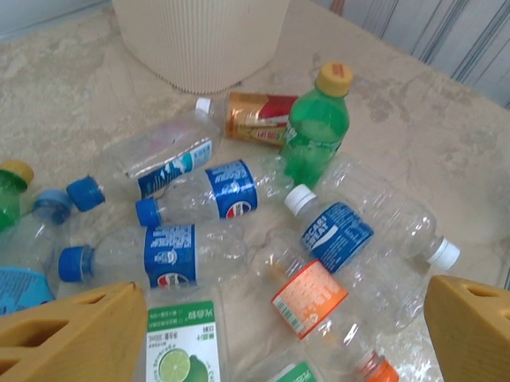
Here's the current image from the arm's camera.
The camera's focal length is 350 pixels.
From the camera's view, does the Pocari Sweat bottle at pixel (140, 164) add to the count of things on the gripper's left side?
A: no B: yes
B

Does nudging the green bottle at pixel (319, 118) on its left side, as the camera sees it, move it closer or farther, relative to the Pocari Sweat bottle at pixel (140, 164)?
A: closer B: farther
B

